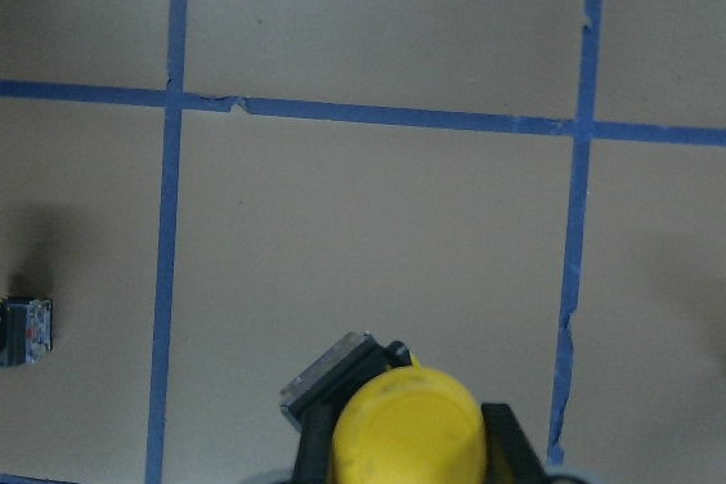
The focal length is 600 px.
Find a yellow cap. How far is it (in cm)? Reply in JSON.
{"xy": [409, 439], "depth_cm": 14.2}
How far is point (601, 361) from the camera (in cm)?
35.2
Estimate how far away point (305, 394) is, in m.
0.180
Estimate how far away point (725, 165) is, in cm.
34.5
